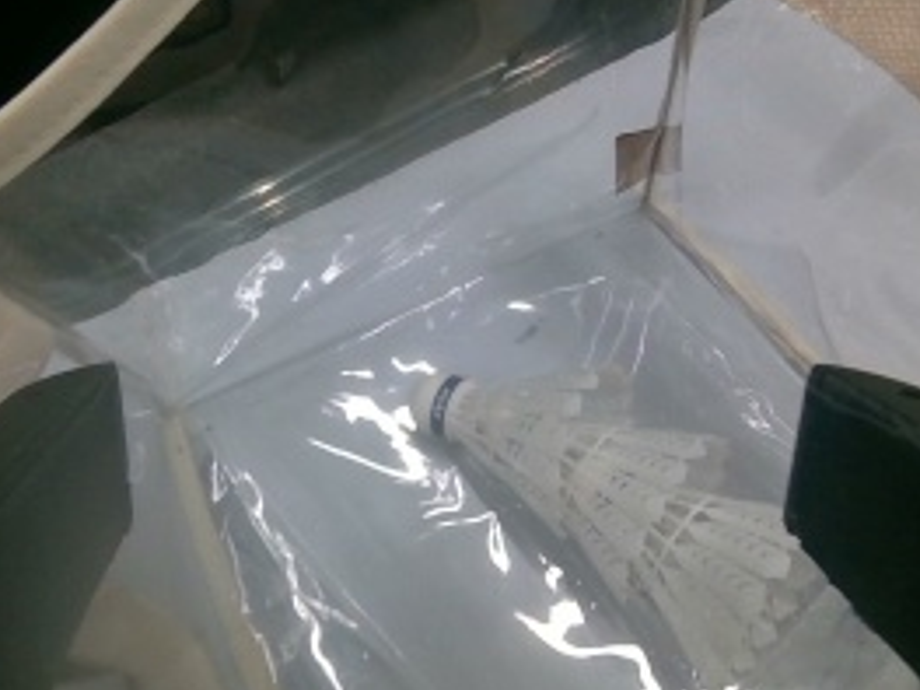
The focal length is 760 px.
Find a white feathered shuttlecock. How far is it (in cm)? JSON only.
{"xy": [617, 481], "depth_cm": 28.6}
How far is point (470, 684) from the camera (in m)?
0.255
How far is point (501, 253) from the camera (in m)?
0.350
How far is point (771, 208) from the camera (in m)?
0.343
